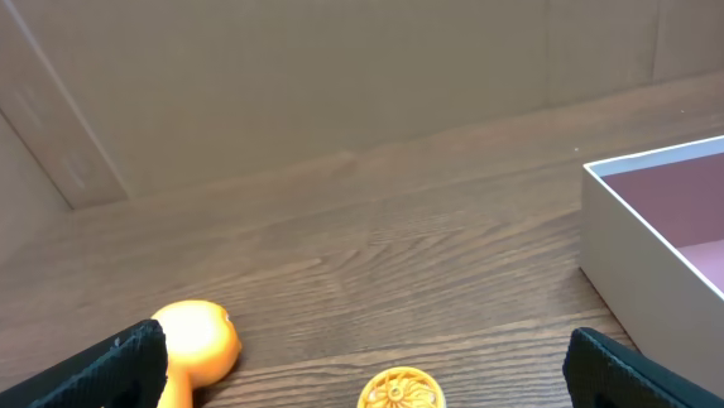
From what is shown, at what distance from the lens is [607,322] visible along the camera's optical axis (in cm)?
27.2

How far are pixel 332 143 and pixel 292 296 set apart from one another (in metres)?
0.29

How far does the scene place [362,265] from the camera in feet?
1.26

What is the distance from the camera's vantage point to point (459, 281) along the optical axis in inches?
13.26

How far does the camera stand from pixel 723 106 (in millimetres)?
470

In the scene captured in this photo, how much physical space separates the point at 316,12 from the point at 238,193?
26.4 cm

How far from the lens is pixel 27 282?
0.51 metres

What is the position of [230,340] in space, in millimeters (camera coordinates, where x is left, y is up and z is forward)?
(95, -98, 299)

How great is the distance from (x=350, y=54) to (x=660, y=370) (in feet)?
1.73

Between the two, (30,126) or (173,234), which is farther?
(30,126)

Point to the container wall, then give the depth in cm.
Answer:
(646, 245), 21.3 cm

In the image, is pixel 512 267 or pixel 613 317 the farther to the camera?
pixel 512 267

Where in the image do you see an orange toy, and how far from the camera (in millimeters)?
[192, 339], 283 millimeters

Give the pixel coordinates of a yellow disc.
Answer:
[402,398]

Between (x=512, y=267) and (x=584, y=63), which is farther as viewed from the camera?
(x=584, y=63)

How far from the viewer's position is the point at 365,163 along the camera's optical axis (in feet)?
1.85

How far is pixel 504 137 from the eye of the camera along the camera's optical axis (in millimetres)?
535

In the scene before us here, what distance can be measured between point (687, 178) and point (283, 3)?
461 mm

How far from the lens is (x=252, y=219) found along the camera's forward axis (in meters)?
0.51

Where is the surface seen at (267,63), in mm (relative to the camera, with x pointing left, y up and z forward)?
(127, 188, 547)
